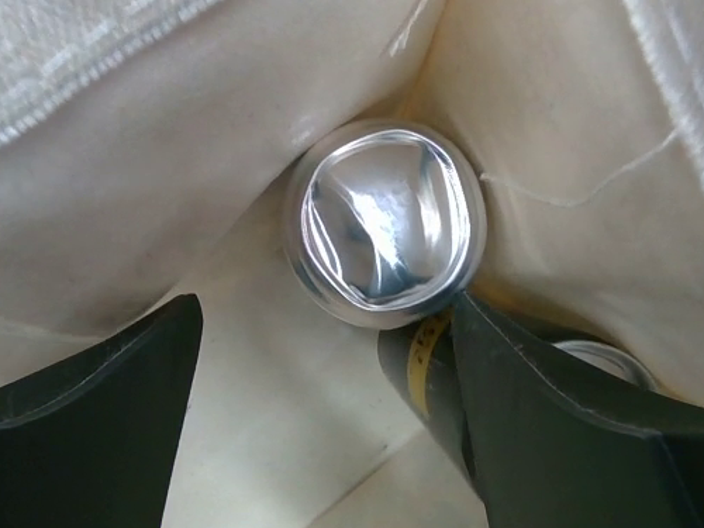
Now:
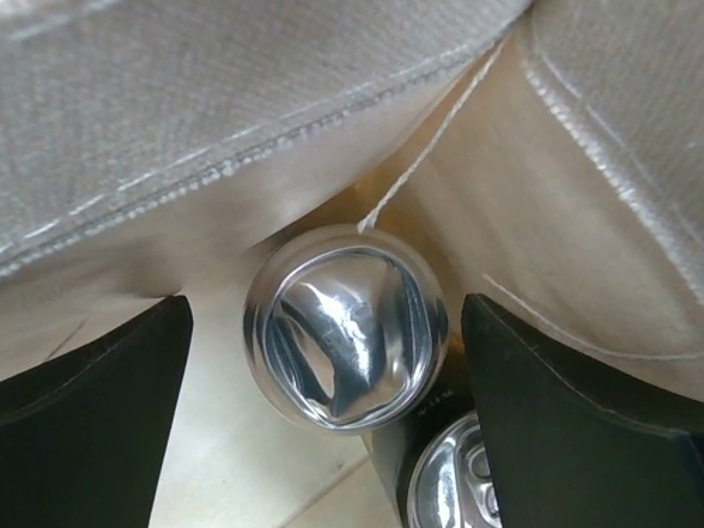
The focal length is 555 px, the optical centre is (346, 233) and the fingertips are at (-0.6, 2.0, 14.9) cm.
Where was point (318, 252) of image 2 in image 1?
[351, 139]
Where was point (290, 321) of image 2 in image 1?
[328, 206]
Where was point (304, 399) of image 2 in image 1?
[346, 285]
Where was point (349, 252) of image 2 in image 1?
[383, 138]
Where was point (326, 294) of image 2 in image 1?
[362, 176]
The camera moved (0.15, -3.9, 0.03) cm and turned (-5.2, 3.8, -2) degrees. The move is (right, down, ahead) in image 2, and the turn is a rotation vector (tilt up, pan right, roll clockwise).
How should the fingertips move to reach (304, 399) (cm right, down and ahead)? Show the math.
In image 1: (346, 285)
Lens distortion: small
Corrected for the turn = (346, 285) rotated by (5.2, -3.8, 2) degrees = (308, 234)
Parallax in y = 234 − 399 = -165 px
Pixels from centre = 234 − 233 = 1 px
Depth = (focal length × move down − pixels from centre × move ahead) / parallax = (555 × (-3.9) − 1 × 0.03) / (-165) = (-2164.5 − 0.03) / (-165) = -2164.53 / (-165) = 13.1 cm
Right of the camera = (x − centre x) × depth / focal length = (304 − 346) × 13.1 / 555 = -1.0 cm
Down from the camera = (y − centre y) × depth / focal length = (399 − 233) × 13.1 / 555 = 3.9 cm
Offset = (right, down, depth) − fingertips = (-1.0, 3.9, 13.1) − (-0.6, 2.0, 14.9) = (-0.4, 1.9, -1.8) cm
Between the fingers? maybe
